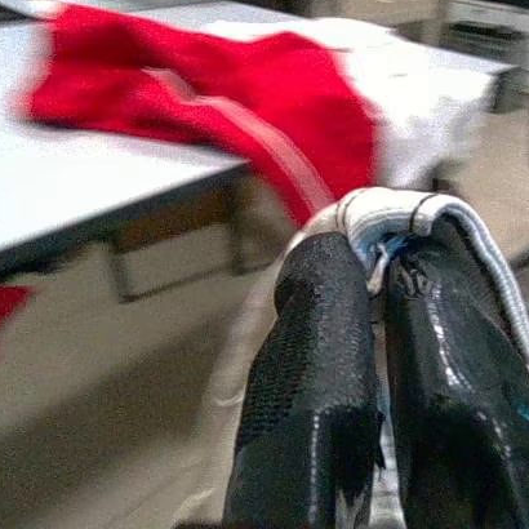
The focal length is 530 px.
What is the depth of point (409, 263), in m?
0.08
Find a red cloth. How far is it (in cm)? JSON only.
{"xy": [269, 99], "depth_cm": 49.6}
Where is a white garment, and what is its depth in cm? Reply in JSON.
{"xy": [430, 109], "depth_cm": 58.3}
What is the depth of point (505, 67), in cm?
70.4
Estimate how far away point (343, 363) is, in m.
0.06
